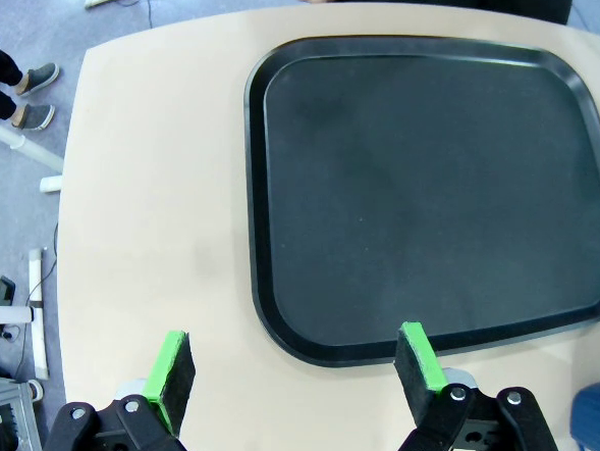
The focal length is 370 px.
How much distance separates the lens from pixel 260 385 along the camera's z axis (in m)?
0.256

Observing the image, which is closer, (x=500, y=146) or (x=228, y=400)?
(x=228, y=400)

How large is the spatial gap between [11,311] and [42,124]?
0.806 meters

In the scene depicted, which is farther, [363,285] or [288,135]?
[288,135]

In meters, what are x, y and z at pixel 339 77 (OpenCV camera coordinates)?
(0.034, -0.126, 0.296)

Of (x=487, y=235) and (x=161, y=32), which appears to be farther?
(x=161, y=32)

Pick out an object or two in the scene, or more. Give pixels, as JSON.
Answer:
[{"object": "blue mug", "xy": [598, 428]}]

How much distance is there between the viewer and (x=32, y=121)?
128.5 cm

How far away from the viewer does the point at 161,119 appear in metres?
0.299

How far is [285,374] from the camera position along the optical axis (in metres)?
0.257

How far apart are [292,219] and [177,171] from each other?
0.104m

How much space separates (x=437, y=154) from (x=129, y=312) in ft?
0.913

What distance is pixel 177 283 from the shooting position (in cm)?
27.2

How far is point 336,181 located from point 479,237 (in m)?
0.121

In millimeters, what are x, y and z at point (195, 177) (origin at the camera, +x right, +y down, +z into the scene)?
(-84, -39, 288)

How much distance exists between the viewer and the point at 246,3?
4.444 feet

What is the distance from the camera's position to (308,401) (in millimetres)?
252

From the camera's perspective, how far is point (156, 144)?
0.966ft
